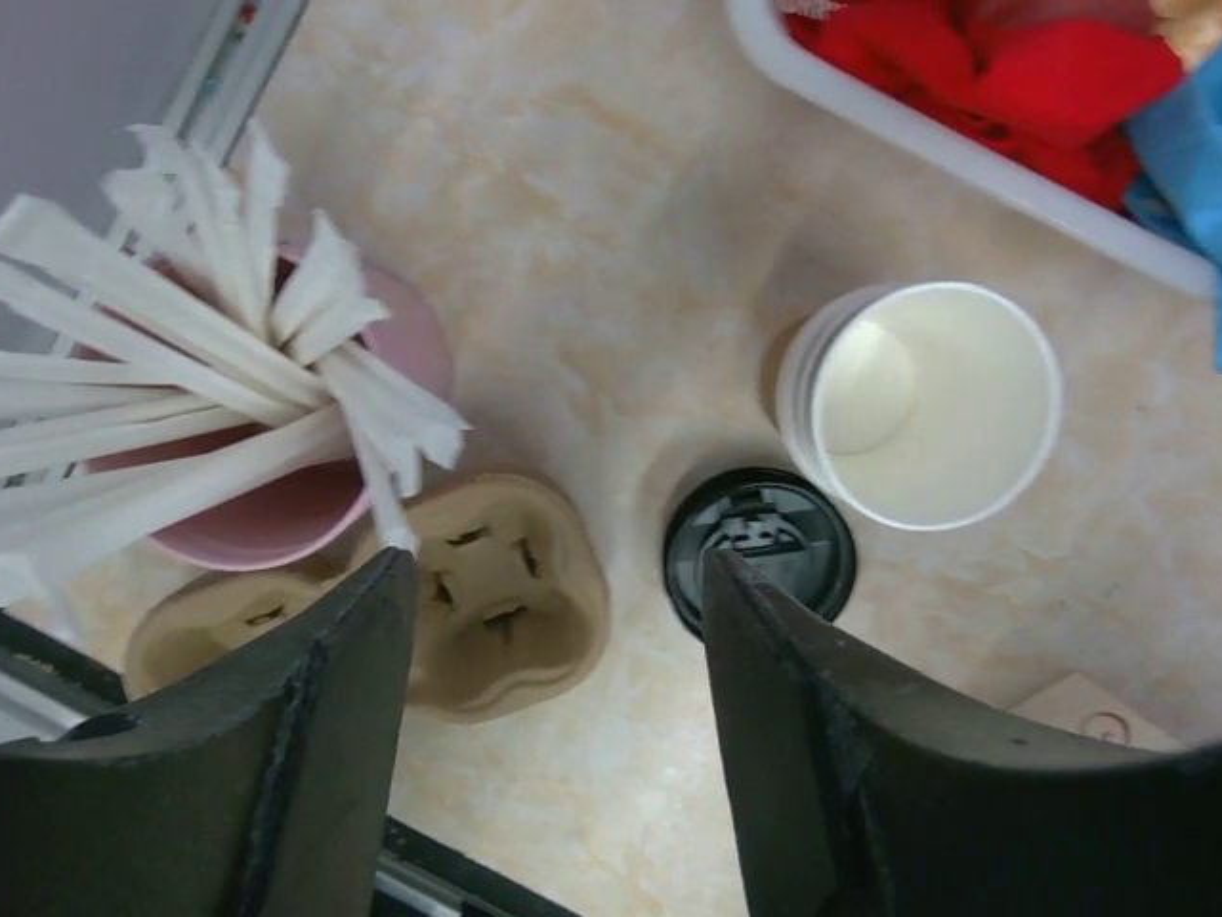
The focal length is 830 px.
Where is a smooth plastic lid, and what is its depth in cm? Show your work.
Position in the image: (755, 514)
Opposite edges: (664, 560), (849, 536)
Size in pixels = sqrt((849 - 664)^2 + (560 - 536)^2) = 187 px
Real size ≈ 9.2 cm
Distance from the camera = focal length * real size / size in pixels = 830 * 9.2 / 187 = 40.8 cm
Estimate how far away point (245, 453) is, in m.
0.297
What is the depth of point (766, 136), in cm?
39.4
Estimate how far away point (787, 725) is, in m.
0.093
